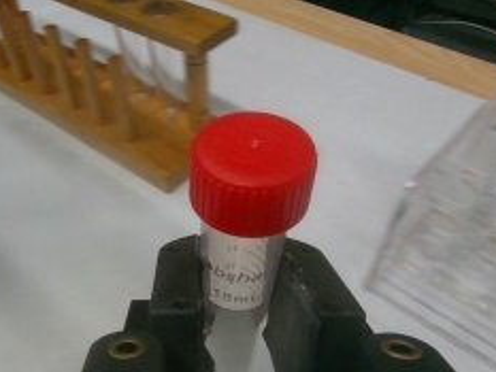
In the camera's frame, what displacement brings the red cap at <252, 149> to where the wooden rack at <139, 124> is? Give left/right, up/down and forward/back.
Left 0.045 metres, up 0.070 metres, forward 0.238 metres

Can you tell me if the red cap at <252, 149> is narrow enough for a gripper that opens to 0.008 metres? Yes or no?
No

